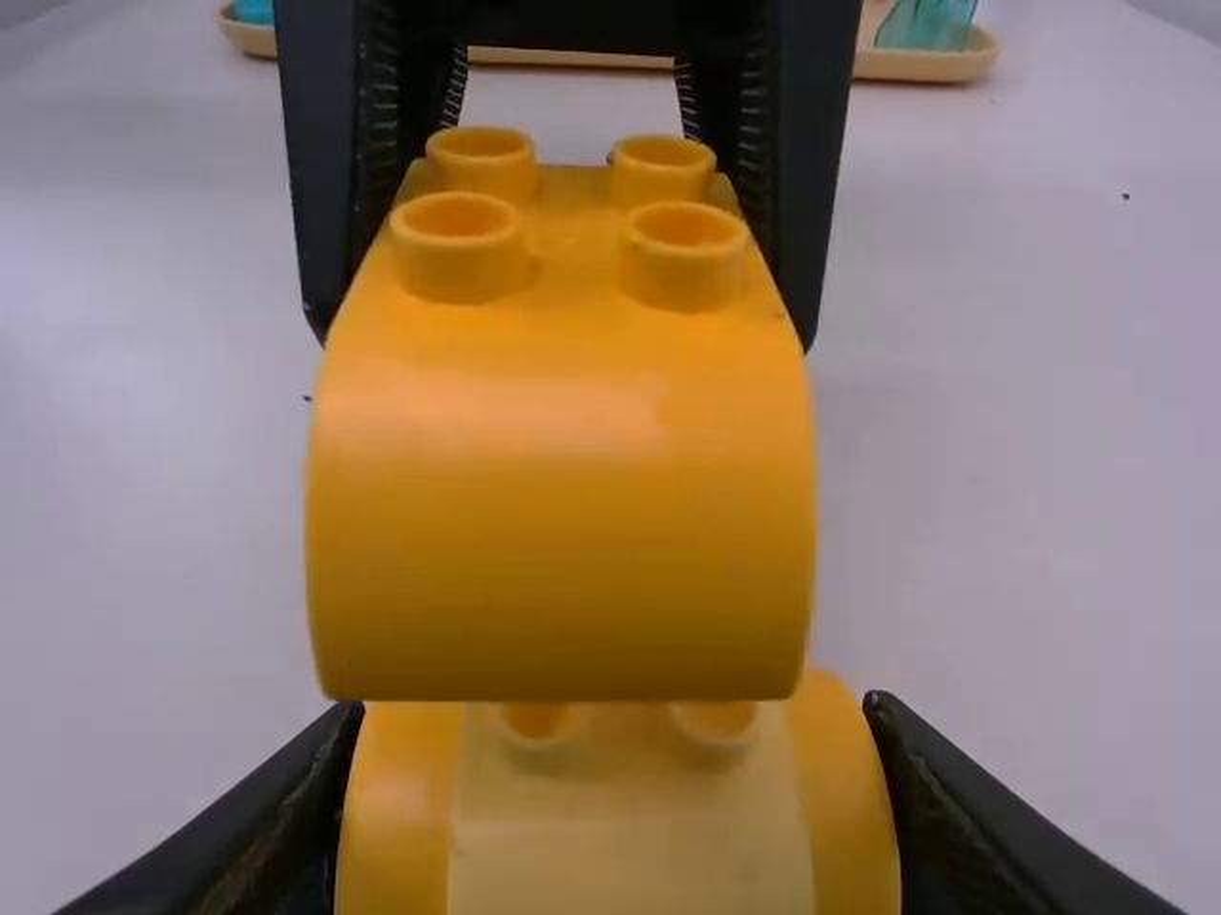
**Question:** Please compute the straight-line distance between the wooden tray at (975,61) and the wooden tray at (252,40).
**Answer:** 33.1 centimetres

